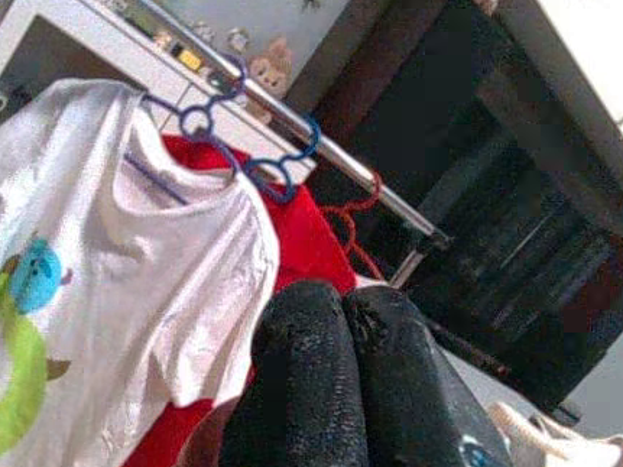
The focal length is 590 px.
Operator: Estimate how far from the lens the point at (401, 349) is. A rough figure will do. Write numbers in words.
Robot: three inches
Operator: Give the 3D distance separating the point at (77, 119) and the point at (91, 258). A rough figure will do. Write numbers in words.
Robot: six inches
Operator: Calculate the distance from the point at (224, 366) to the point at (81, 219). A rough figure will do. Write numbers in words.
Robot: ten inches
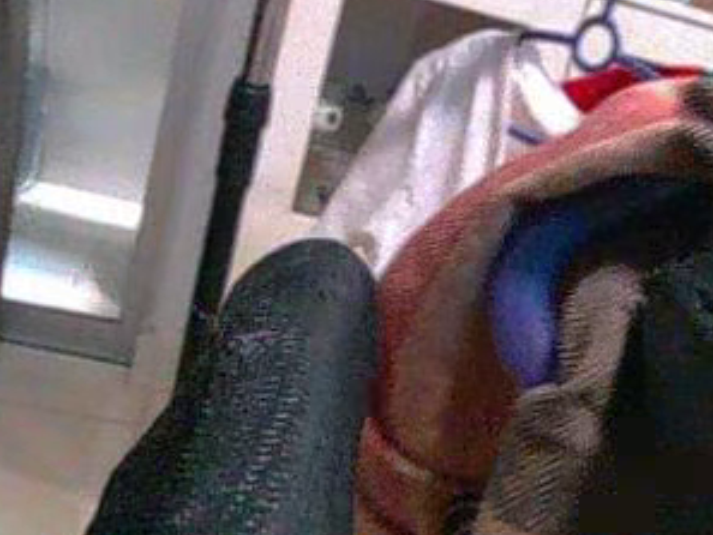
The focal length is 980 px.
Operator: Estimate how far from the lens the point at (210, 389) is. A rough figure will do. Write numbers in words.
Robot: three inches
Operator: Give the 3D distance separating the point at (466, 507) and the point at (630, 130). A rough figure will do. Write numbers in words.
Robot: two inches
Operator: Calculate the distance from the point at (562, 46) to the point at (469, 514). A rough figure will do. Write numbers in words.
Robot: twenty-seven inches
